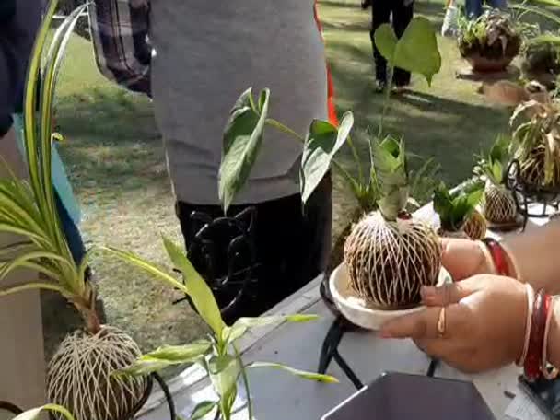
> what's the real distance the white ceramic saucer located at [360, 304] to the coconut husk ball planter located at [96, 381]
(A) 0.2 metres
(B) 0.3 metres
(B)
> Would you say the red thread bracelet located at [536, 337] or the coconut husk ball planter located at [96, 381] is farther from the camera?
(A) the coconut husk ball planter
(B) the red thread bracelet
(A)
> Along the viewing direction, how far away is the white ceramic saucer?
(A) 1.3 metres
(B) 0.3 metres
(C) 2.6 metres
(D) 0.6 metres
(A)
